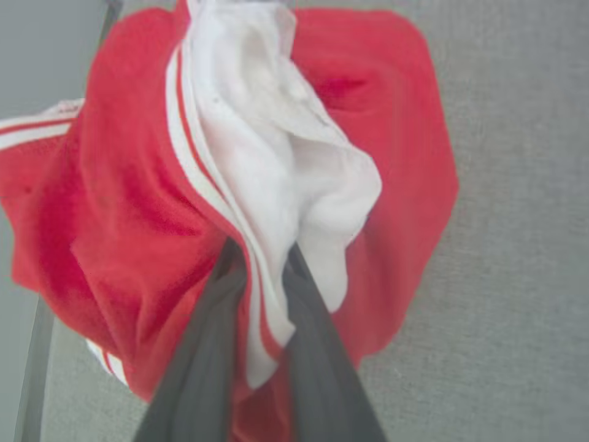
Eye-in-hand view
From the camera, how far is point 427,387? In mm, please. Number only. 164
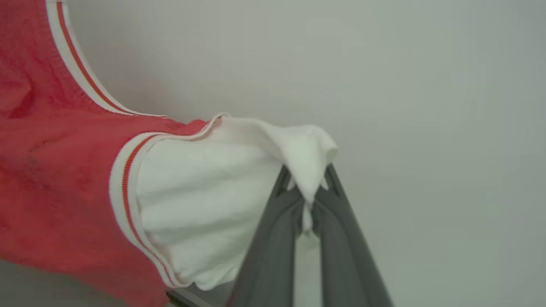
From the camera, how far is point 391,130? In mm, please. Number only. 283
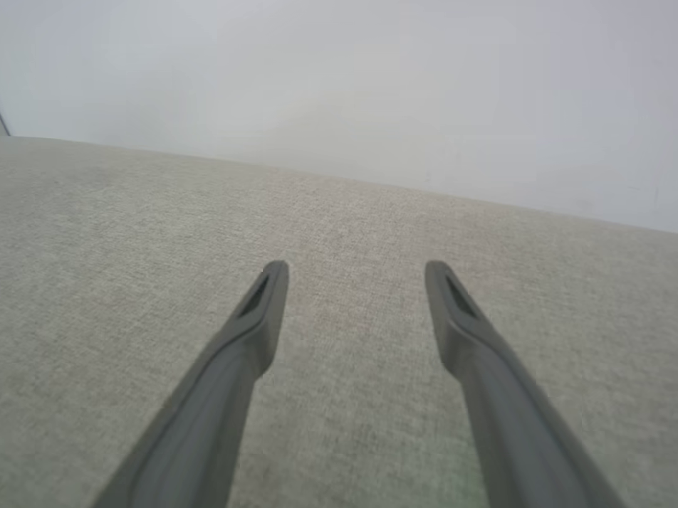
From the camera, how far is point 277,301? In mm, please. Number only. 97
